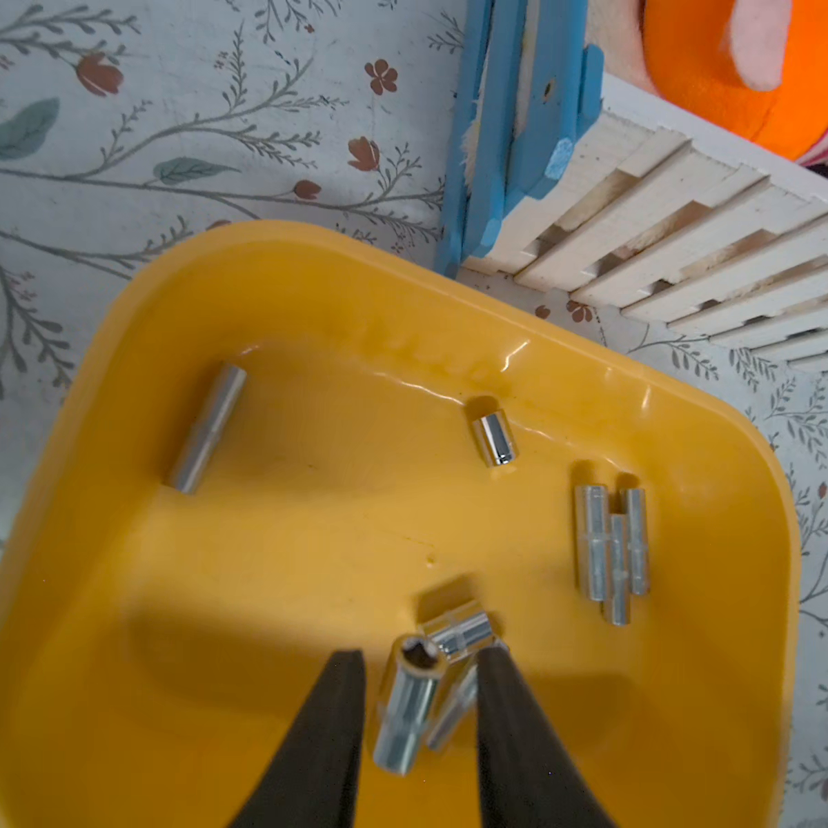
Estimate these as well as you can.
Input: Going to the toy crib at (786, 268) and then back again, does the gripper move rightward first, in the camera's view?
Output: yes
Input: Suppose the picture were reflected as in a mirror. Where would the gripper sit relative to the toy crib at (786, 268), right or left?
Output: right
